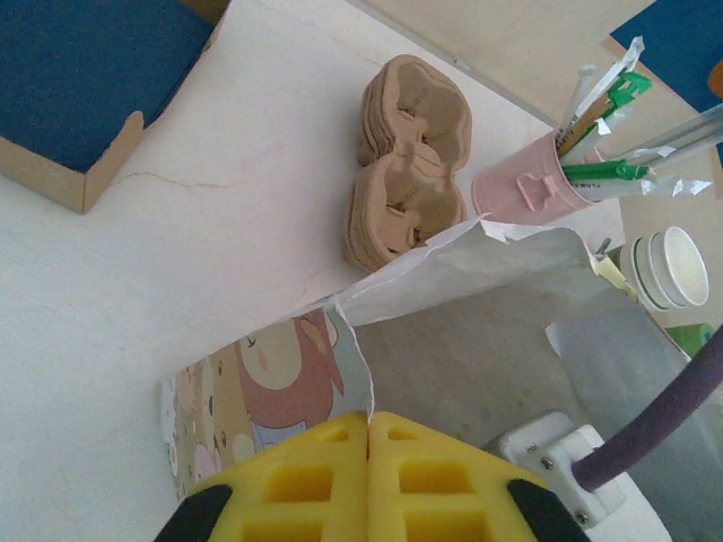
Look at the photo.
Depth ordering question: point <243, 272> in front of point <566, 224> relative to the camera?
Yes.
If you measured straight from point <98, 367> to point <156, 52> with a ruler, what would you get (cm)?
Roughly 24.7 cm in a straight line.
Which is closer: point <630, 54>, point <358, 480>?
Point <358, 480> is nearer.
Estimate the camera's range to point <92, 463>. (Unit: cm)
26.6 cm, roughly.
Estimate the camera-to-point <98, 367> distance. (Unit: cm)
It's roughly 28.2 cm from the lens.
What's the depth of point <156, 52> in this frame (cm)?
The camera is 35.3 cm from point <156, 52>.
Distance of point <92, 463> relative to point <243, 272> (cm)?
It comes to 16.0 cm.
